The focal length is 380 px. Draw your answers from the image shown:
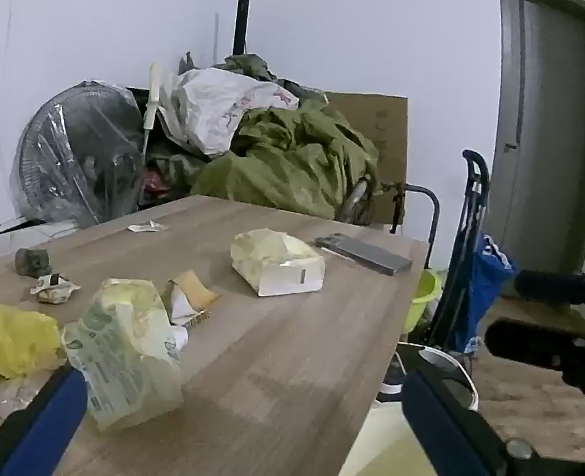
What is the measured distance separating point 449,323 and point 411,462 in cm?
99.7

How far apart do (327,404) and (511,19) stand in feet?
8.456

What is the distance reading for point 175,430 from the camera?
24.4 cm

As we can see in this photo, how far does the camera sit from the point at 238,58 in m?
1.623

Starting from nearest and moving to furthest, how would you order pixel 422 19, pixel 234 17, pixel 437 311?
1. pixel 437 311
2. pixel 422 19
3. pixel 234 17

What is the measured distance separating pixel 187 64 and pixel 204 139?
29.10 inches

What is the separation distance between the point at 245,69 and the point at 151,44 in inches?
18.10

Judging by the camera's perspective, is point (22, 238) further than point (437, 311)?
No

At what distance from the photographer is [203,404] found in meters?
0.277

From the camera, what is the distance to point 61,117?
74.1cm

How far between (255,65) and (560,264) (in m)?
2.527

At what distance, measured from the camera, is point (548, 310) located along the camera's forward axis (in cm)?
227.2

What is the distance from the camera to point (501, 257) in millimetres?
1382

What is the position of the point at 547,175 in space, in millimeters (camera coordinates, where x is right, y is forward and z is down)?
(1828, 2179, -459)

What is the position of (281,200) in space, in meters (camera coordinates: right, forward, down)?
(-0.026, 0.911, -0.092)

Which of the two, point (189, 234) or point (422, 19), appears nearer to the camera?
point (189, 234)

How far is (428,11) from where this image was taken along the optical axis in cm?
180.4

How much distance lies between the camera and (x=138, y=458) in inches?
8.27

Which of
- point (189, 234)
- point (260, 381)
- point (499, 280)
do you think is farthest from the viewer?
point (499, 280)

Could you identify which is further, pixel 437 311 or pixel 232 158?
pixel 437 311

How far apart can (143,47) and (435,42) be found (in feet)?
5.230

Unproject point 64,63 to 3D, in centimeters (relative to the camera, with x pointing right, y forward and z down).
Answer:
(-59.6, 79.5, -49.1)

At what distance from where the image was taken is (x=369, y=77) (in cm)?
198.8
